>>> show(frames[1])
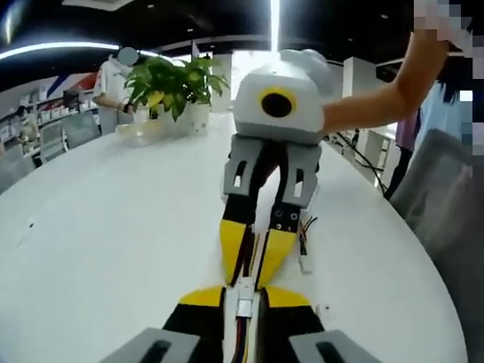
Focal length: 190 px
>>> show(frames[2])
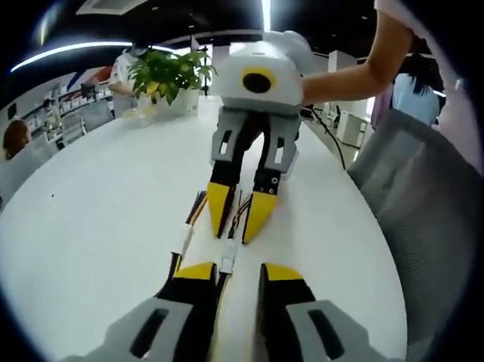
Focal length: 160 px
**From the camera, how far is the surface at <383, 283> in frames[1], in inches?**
4.6 inches

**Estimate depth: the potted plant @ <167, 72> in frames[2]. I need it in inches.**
18.2 inches

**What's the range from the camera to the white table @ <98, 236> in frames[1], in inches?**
6.4 inches

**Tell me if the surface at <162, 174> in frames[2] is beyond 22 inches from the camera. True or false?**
false

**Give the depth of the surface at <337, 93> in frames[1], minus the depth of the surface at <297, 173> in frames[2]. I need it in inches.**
167.3 inches

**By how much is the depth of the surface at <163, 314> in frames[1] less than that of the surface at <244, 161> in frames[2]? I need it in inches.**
7.0 inches

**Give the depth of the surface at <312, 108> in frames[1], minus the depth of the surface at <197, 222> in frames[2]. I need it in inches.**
-1.3 inches

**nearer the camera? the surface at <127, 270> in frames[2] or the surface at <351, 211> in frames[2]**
the surface at <127, 270> in frames[2]

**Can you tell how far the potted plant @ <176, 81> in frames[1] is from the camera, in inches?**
20.5 inches

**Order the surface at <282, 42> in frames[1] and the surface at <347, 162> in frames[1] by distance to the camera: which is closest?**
the surface at <347, 162> in frames[1]

